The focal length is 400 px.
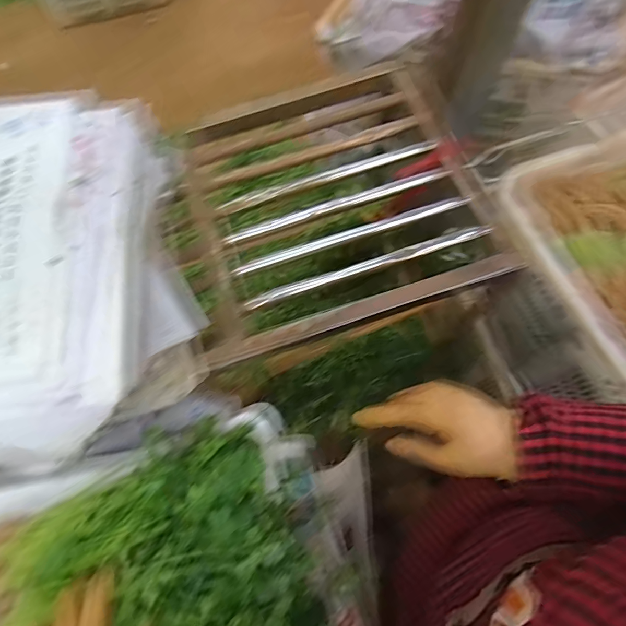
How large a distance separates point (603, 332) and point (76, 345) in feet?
2.49

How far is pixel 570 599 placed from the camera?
0.756ft

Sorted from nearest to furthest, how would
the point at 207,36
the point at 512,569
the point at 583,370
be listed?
1. the point at 512,569
2. the point at 583,370
3. the point at 207,36

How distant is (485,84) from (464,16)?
0.358 feet

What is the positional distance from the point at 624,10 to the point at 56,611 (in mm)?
1494

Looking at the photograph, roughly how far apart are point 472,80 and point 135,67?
1.59 metres

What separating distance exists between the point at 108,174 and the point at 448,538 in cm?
67.0

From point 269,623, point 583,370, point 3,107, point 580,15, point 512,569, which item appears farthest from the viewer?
point 580,15

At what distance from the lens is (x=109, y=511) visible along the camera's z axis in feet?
1.32

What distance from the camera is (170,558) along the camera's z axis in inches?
13.78

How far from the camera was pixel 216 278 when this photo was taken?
1.908 ft

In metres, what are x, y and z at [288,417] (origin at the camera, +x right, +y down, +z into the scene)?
(-0.077, 0.330, 1.250)

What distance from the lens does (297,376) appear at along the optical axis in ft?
4.12

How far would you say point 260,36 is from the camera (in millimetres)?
1616

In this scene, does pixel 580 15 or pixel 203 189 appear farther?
pixel 580 15

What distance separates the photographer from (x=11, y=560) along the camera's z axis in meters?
0.40

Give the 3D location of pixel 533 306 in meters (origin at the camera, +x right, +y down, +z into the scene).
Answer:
(0.440, -0.013, 0.813)

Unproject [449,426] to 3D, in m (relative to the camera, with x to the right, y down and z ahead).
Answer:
(0.128, 0.107, 0.379)

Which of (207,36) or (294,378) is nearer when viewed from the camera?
(294,378)

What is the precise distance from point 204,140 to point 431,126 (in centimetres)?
41.2

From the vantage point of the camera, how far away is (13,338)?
39.4cm

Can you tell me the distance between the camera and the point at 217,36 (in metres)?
1.63
